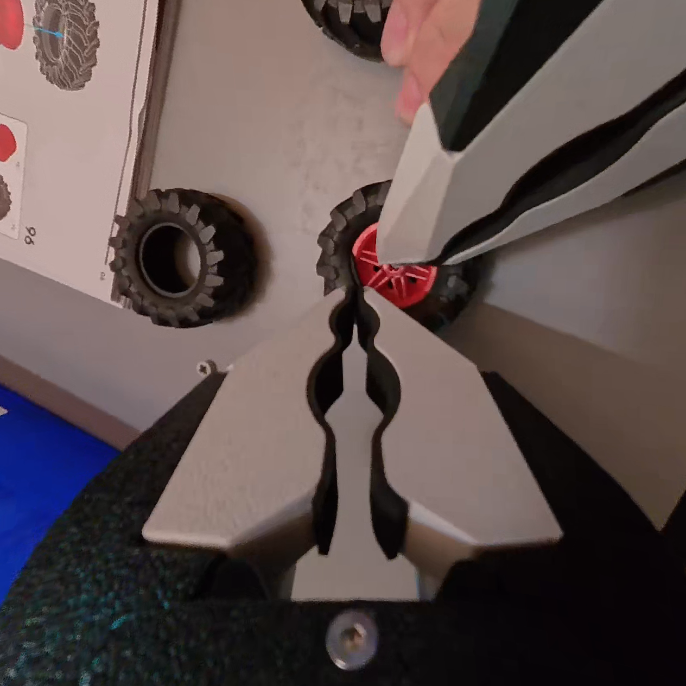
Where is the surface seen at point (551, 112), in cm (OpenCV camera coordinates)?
(3.5, -3.9, 7.2)

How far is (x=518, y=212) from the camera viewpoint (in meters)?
0.107

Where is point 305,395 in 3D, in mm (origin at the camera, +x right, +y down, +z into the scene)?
(-7, 11, 91)

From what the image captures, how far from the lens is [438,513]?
68mm

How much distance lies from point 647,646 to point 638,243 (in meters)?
0.134

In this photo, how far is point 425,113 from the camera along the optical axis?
83 millimetres

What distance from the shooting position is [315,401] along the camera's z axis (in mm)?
92

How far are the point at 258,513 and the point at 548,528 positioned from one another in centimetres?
4.4

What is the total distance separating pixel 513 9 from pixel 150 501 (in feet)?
0.283

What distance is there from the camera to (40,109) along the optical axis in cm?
19.7

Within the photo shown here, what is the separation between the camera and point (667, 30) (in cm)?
5.9

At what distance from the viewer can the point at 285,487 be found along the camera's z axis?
2.85 inches

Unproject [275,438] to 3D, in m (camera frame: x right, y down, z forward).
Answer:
(-0.012, 0.018, 0.081)

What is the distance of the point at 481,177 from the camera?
8.7 centimetres

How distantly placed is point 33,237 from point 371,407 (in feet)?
0.591

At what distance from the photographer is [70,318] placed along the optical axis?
0.223 meters
